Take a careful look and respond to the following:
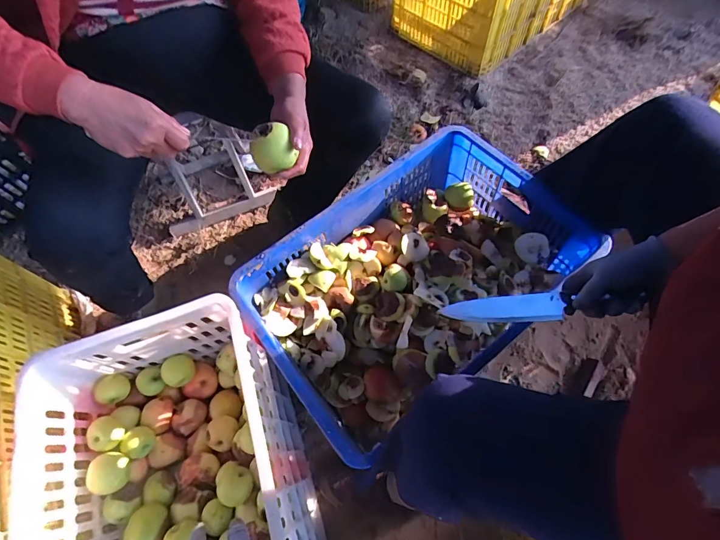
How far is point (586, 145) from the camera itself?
66.1 centimetres

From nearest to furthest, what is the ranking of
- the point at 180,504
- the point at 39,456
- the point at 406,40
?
the point at 39,456
the point at 180,504
the point at 406,40

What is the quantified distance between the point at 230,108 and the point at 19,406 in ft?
1.991

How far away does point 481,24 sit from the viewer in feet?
3.584

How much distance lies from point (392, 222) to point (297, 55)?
1.298 ft

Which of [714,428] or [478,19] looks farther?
[478,19]

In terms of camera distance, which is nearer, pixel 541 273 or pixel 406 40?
pixel 541 273

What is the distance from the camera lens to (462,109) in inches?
47.66

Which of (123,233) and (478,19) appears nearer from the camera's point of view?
(123,233)

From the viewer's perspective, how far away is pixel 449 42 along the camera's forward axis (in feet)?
4.156

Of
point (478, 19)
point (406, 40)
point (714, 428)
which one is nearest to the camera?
point (714, 428)

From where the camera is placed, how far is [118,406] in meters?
0.764

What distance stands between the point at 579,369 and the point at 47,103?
104.6cm

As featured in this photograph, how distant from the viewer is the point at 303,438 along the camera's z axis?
0.827m

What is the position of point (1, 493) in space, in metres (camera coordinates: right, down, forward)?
(-0.512, 0.319, 0.550)

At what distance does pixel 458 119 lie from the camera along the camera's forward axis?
1217 mm

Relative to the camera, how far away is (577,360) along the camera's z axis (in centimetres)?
86.3

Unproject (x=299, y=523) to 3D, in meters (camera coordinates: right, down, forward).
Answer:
(-0.100, 0.421, 0.638)

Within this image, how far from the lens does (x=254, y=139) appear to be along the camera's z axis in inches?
23.28

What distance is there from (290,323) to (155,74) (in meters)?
0.508

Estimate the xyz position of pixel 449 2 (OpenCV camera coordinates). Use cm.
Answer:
(27.0, -80.9, 116.7)

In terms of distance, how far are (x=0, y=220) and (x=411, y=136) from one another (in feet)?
3.888

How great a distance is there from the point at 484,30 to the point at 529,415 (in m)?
1.106
